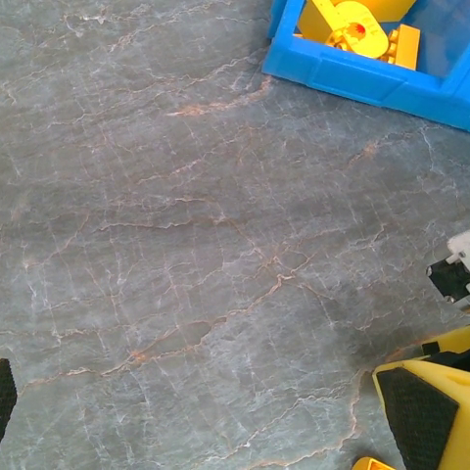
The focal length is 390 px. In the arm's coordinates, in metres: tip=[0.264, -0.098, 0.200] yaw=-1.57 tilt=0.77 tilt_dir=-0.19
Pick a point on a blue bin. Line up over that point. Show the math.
Blue bin: at (465, 33)
Where the gripper would land: (156, 363)
Offset right in the picture ≈ 0.225 m
Offset up in the picture ≈ 0.238 m
Picture right, in the arm's axes = (cos(yaw), sin(yaw)) = (cos(-1.57), sin(-1.57)) = (0.001, -1.000)
Picture up, in the arm's axes = (-sin(yaw), cos(yaw)) = (1.000, 0.001)
Move = offset right × picture right + offset up × picture up = 0.225 × (0.001, -1.000) + 0.238 × (1.000, 0.001) = (0.238, -0.225) m
Target = tip + move = (0.264, -0.098) + (0.238, -0.225) = (0.502, -0.323) m
Length of the move = √(0.238² + (-0.225)²) = 0.328 m
Already lined up (within 0.02 m)? 0.328 ≥ 0.02, so no
